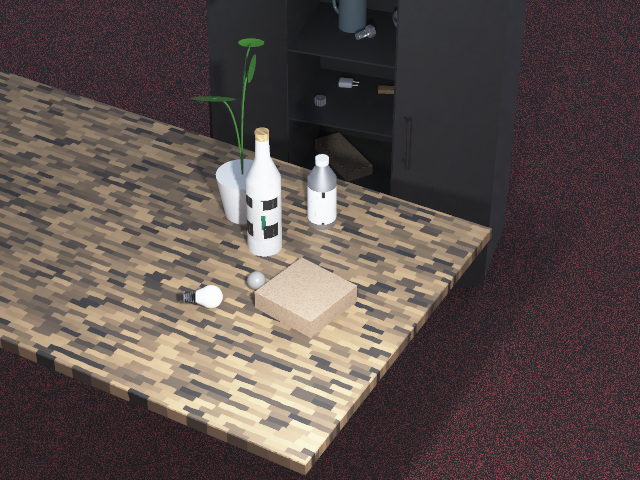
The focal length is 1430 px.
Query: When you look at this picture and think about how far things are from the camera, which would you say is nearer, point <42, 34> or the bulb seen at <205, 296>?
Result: The bulb seen at <205, 296>
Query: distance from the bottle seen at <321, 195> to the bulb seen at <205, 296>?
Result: 0.38 meters
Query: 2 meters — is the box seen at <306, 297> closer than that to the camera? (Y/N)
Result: N
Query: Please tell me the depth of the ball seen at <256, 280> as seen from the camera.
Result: 3.03 meters
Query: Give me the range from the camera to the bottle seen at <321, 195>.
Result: 3.17 meters
